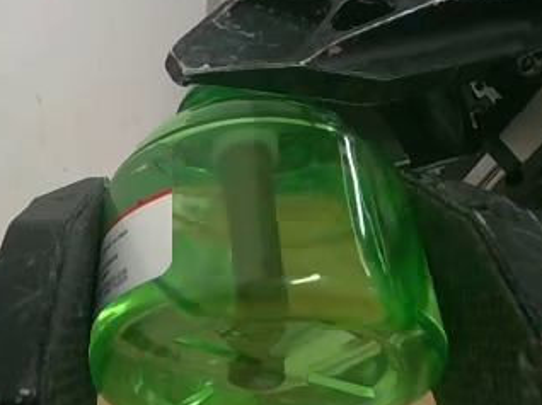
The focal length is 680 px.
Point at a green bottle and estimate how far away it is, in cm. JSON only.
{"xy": [265, 310], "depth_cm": 7.0}
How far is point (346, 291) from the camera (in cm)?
7.0
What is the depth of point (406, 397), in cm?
8.2
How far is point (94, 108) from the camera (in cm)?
41.6
